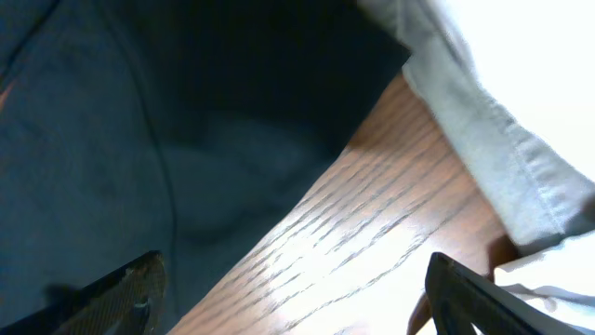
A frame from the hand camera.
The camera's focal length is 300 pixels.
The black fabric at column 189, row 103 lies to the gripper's left.
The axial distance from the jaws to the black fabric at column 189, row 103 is 6.7 cm.
